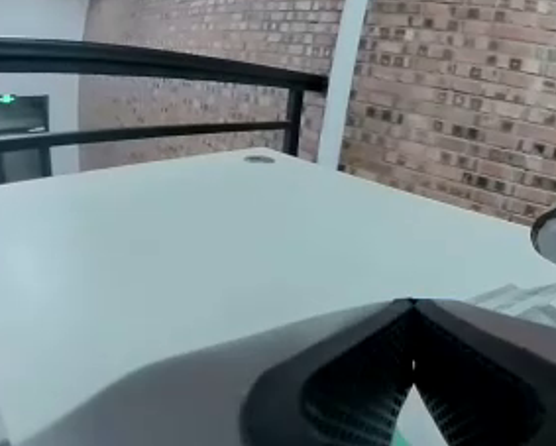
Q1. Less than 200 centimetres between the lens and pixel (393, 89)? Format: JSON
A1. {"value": true}

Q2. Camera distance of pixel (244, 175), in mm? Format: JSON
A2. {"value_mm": 578}

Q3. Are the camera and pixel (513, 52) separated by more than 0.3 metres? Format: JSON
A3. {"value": true}

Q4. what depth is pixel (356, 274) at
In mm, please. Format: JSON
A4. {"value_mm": 316}

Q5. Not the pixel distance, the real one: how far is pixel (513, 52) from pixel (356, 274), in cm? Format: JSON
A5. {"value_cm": 105.0}

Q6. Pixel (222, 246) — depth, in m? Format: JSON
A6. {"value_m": 0.363}

